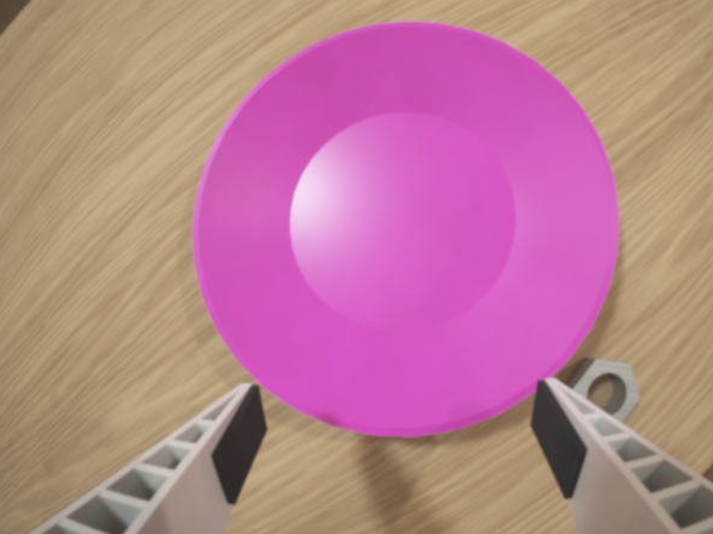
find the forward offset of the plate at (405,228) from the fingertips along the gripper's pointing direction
around 0.065m
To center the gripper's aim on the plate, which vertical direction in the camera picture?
up
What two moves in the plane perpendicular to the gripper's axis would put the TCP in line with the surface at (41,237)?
0.231m left, then 0.032m up
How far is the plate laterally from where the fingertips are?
0.003m right
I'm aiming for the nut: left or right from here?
right
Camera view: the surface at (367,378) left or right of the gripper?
left
